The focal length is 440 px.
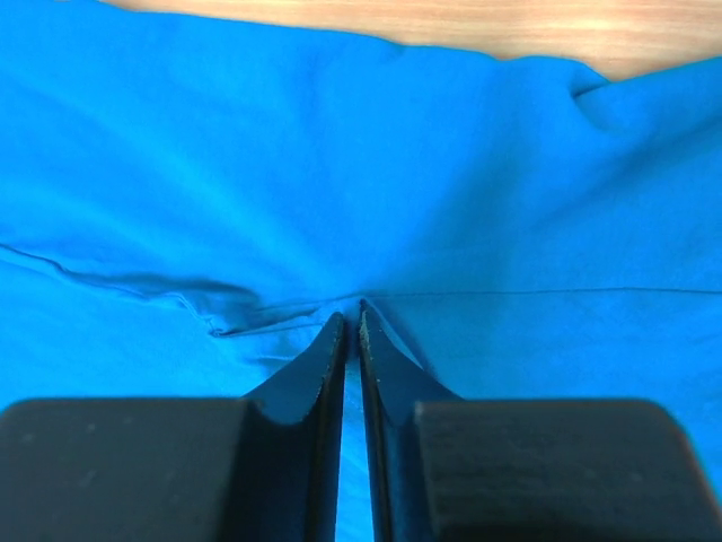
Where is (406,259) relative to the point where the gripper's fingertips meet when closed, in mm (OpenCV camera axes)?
(19, -24, 2)

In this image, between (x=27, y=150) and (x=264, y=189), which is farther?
(x=27, y=150)

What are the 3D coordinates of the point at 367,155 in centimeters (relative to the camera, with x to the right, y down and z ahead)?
(0.4, -3.8, 14.7)

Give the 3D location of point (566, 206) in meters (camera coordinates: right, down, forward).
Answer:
(0.064, -0.019, 0.132)

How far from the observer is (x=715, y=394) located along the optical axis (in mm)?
135

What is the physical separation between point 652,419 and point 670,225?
0.118 metres

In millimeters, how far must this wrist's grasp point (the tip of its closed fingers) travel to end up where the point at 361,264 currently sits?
23

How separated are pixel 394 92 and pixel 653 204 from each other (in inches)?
3.32

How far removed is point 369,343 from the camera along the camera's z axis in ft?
0.380

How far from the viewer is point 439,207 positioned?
144 mm

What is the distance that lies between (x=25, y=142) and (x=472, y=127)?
18.4 cm

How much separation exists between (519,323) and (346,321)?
0.198 feet

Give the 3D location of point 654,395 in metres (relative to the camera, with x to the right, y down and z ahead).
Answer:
(0.097, 0.041, 0.140)

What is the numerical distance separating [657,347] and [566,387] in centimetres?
3.0

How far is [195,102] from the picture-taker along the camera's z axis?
0.159 m

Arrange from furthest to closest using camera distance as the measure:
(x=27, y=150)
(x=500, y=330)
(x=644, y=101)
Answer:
(x=27, y=150), (x=500, y=330), (x=644, y=101)

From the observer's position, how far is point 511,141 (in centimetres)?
13.1

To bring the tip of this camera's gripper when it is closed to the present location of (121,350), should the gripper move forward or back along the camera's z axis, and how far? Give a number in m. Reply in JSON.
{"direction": "forward", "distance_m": 0.050}

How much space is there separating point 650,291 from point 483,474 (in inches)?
5.15

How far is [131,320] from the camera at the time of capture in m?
0.193

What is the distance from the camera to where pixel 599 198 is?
0.423ft

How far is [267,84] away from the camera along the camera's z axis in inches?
5.93

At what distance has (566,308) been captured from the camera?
0.141 metres

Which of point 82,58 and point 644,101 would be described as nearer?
point 644,101

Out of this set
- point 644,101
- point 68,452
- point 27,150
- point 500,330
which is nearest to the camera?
point 68,452

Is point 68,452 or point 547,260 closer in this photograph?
point 68,452

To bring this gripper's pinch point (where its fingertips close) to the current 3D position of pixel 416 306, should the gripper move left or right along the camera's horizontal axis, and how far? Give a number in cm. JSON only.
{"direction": "right", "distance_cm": 2.3}
